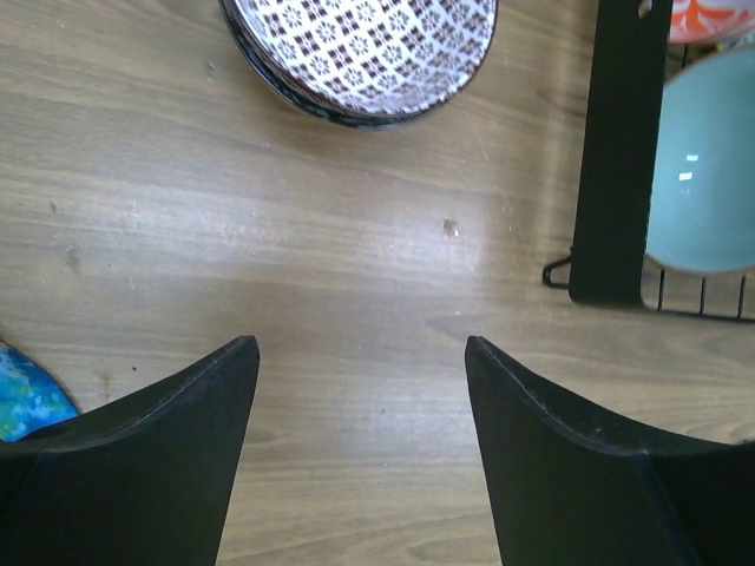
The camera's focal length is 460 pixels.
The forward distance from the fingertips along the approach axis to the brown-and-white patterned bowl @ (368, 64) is 5.9 inches.
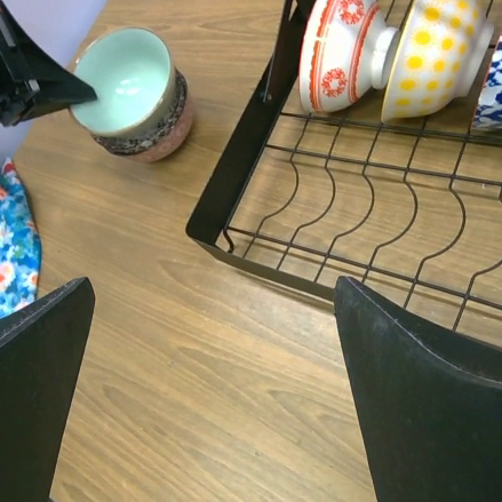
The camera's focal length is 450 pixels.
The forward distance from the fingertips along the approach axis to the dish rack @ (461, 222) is 5.9 inches.
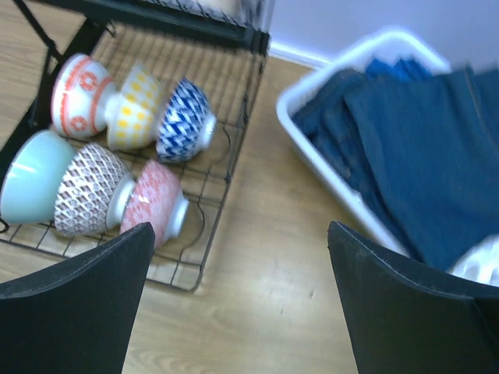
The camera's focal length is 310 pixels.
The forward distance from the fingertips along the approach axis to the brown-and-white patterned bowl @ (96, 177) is 5.7 inches.
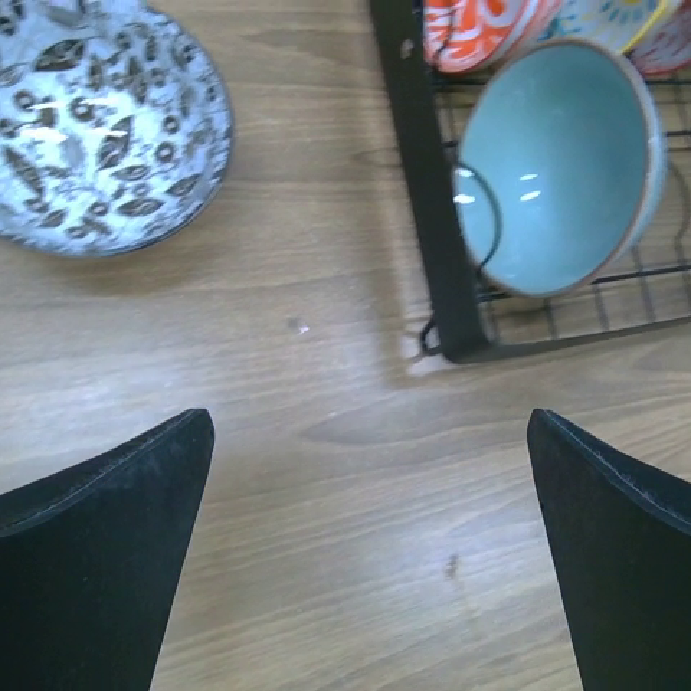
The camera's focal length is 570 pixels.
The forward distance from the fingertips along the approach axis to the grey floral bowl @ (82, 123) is 6.7 inches.
